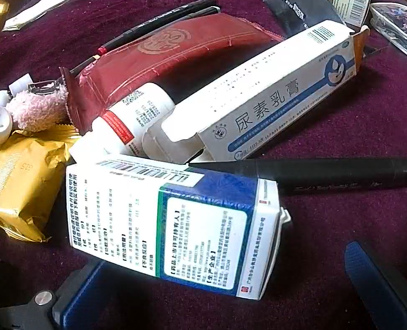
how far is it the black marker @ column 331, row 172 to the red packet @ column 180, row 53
4.8 inches
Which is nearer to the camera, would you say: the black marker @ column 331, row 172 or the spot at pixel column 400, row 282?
the spot at pixel column 400, row 282
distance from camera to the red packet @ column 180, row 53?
6.4 inches
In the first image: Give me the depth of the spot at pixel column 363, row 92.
6.2 inches
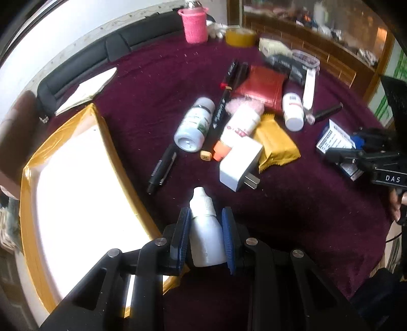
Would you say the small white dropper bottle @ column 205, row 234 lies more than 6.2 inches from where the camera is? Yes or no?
no
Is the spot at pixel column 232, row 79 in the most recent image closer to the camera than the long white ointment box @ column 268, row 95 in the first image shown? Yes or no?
no
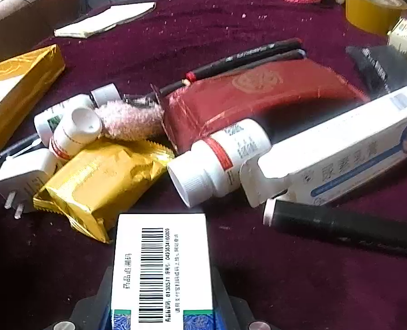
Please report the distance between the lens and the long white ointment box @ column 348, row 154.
5.9 inches
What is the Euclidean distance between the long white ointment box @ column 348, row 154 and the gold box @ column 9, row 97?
13.3 inches
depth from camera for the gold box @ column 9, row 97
10.6 inches
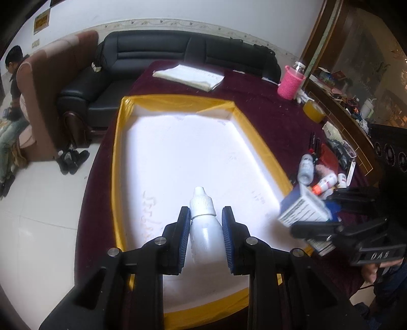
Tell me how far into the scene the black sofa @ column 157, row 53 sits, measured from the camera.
39.8 inches
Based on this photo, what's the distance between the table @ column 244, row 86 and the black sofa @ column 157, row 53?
40.5 inches
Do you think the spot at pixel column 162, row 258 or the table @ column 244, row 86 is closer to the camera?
the spot at pixel column 162, row 258
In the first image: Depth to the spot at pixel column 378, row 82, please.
6.5 inches
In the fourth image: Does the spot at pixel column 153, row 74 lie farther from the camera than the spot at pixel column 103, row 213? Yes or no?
yes
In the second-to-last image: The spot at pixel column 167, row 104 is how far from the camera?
8.8 inches
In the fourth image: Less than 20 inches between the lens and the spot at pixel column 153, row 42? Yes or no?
no
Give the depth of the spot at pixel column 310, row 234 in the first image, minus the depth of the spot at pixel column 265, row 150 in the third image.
-1.9 inches
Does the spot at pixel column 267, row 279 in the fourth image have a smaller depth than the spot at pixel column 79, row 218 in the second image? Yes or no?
yes
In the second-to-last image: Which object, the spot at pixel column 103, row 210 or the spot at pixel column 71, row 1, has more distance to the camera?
the spot at pixel column 71, row 1
